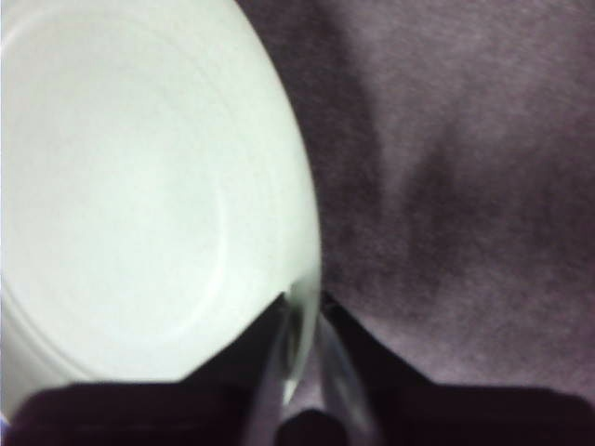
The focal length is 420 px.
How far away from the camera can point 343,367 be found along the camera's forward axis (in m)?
0.092

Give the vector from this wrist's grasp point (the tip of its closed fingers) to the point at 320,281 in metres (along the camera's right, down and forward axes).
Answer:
(0.005, -0.007, 0.001)

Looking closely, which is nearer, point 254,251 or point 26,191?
point 254,251

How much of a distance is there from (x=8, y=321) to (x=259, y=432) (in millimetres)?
154

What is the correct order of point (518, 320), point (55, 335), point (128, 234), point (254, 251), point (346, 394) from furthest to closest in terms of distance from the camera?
point (55, 335) → point (128, 234) → point (254, 251) → point (518, 320) → point (346, 394)

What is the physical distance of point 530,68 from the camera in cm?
10.1

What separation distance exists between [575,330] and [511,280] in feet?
0.064

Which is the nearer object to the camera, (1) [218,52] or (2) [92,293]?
(1) [218,52]

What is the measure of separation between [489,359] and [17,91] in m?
0.187

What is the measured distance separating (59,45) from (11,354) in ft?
0.428

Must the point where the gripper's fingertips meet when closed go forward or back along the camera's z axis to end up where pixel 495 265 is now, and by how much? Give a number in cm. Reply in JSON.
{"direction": "back", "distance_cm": 2.1}

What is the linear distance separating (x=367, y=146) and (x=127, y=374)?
4.99 inches

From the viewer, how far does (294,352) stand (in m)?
0.127

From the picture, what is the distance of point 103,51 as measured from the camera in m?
0.141

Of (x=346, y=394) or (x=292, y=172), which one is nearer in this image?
(x=346, y=394)

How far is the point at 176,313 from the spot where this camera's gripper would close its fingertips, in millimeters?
50

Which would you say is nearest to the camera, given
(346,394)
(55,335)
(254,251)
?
(346,394)

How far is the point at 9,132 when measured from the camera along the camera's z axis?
0.165m

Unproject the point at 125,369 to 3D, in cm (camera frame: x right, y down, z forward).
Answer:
(-7.0, 5.8, 16.4)

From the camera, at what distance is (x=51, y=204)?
16.6 cm

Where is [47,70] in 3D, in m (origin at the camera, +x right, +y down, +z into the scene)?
(-0.093, -0.055, 0.151)

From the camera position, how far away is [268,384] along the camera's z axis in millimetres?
92

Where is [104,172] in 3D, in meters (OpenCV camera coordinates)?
(-0.073, -0.018, 0.153)

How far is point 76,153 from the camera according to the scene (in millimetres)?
156

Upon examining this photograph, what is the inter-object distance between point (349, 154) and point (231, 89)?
4.0 centimetres

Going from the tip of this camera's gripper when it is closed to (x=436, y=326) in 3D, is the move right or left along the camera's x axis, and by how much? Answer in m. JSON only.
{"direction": "right", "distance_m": 0.038}

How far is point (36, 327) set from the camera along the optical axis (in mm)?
181
